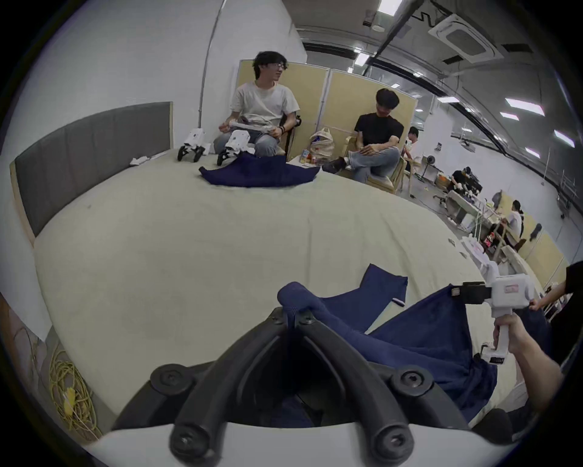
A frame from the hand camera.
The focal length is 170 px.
The spot at [261, 305] appears at a camera distance of 26.7 cm.
Seen from the camera, the spot at [381, 107] lies at a depth of 108.9 cm.
Between the spot at [302, 105] and the spot at [196, 310], the one more in the foreground is the spot at [196, 310].
The spot at [375, 276] sits 35.2 cm from the camera.
The spot at [220, 228] has a depth from the camera of 40.0 cm.
Between the spot at [375, 276] and the spot at [220, 228], the distance is 38.0 cm.
The segment joining the spot at [261, 305] and the spot at [174, 360] has a length of 16.6 cm.
